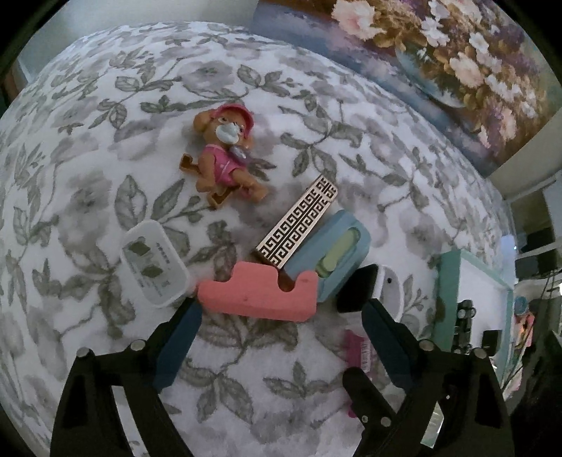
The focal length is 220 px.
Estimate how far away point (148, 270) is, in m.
0.087
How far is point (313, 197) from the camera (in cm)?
15.1
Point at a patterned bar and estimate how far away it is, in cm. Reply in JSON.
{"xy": [285, 237], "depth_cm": 13.7}
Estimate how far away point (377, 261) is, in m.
0.170
